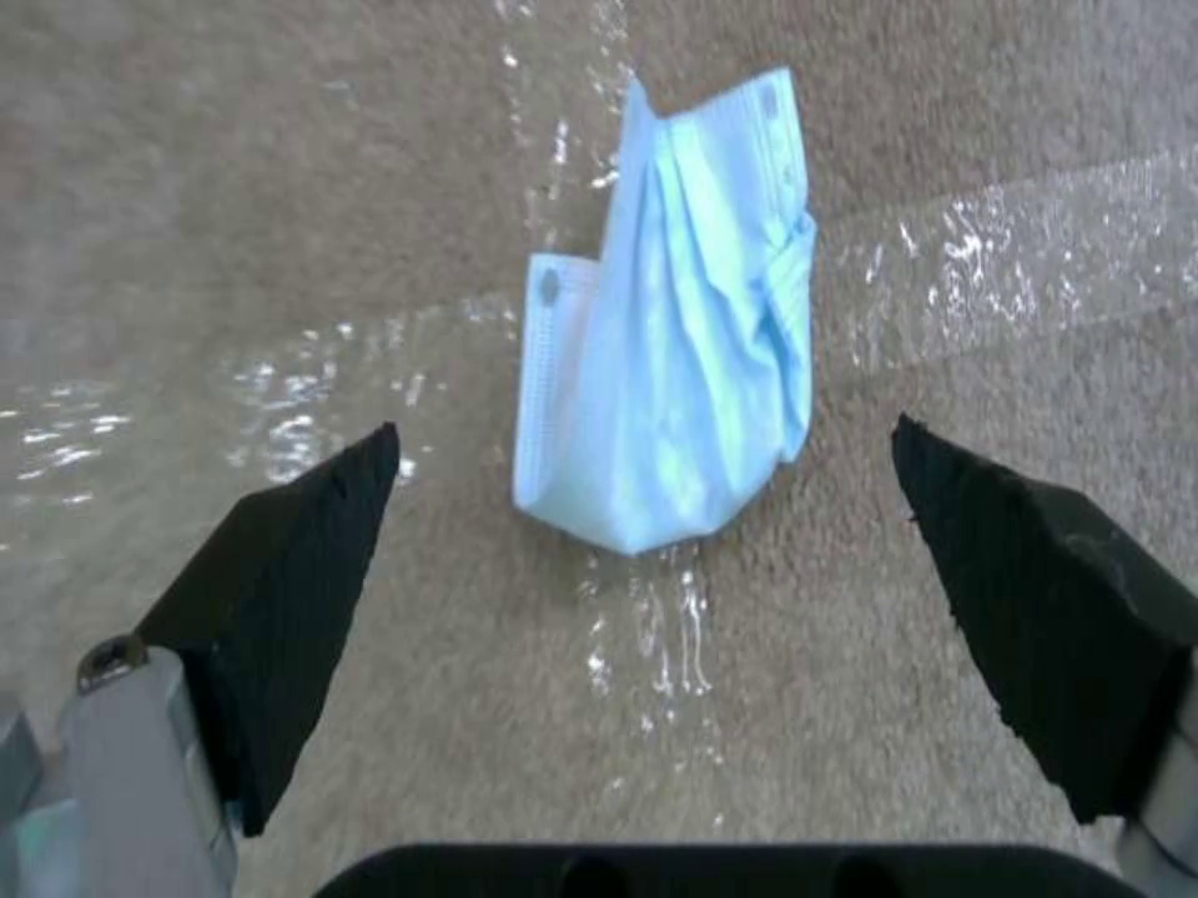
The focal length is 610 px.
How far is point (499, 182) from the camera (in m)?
0.211
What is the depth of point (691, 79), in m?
0.215
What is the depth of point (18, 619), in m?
0.203
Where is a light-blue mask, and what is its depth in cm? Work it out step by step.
Position in the image: (674, 363)
Endpoints: (525, 305), (810, 316)
Span in the image = √((810 - 525)² + (316 - 305)²) = 285 px
Actual span ≈ 9.3 cm
Distance = focal length × actual span / span in the image = 610 × 9.3 / 285 = 19.9 cm
